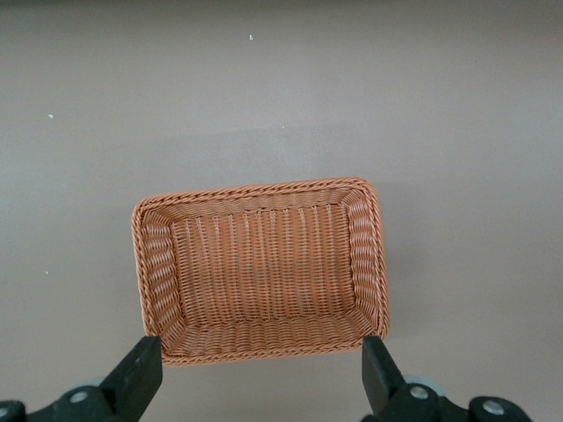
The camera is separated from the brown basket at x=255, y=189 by 46.5cm.
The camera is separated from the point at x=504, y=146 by 52.6cm.
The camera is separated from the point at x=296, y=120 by 52.1cm.
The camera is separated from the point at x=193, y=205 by 48.0cm.
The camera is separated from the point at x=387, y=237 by 53.2cm.
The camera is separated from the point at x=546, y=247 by 53.4cm.
